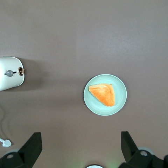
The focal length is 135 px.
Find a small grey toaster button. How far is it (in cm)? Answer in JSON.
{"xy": [9, 73], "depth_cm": 48.8}
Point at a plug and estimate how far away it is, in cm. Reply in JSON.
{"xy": [6, 142], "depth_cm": 68.2}
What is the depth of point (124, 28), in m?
0.595
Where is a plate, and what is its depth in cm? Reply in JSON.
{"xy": [98, 106], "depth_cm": 64.9}
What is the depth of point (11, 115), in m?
0.672
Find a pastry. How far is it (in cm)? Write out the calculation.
Location: (103, 94)
Endpoints: (92, 95), (115, 95)
Size in pixels = 115 - 92 = 23 px
Physical size ≈ 10.2 cm
Depth = focal length * physical size / size in pixels = 135 * 10.2 / 23 = 59.9 cm
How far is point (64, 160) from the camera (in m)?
0.714
